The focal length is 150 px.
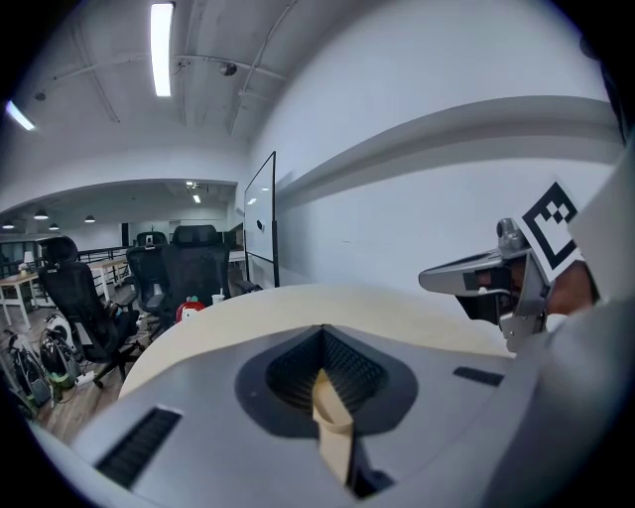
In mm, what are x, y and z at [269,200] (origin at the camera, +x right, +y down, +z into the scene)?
(-382, -433, 1137)

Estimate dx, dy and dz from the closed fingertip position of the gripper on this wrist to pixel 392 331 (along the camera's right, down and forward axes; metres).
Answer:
(0.223, 0.183, 0.287)

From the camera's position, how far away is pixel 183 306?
809mm

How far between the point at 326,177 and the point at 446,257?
3.103ft

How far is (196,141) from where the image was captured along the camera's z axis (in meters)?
2.012

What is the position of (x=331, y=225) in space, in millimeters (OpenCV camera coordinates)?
(111, -210, 1074)

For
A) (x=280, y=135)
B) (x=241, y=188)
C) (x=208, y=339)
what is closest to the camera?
(x=208, y=339)

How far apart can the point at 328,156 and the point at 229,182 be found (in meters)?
2.720

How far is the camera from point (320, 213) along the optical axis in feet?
3.842

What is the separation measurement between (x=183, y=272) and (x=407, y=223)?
1.500 meters

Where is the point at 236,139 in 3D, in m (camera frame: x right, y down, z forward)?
(-1.708, -2.461, 2.492)

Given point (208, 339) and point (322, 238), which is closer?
point (208, 339)

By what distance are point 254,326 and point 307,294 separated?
13.12 inches

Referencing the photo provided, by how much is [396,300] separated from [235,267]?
3387mm

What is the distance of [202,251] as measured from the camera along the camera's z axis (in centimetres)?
101.8

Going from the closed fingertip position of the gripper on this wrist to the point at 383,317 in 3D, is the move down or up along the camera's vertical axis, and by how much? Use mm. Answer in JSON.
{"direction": "down", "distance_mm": 172}

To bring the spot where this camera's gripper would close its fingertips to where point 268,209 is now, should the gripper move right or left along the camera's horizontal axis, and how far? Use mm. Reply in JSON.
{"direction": "left", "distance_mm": 402}

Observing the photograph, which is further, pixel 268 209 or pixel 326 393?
pixel 268 209

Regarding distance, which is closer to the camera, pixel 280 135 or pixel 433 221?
pixel 433 221

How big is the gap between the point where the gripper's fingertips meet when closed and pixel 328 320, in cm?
41.5

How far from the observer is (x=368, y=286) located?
2.672 ft

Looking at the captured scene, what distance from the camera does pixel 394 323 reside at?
0.436 m

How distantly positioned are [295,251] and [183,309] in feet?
3.634

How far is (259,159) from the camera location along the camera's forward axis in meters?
2.053

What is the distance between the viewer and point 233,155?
99.42 inches

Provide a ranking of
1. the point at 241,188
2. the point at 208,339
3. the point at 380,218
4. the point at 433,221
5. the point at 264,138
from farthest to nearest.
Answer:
the point at 241,188, the point at 264,138, the point at 380,218, the point at 433,221, the point at 208,339

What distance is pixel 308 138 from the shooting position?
0.975 meters
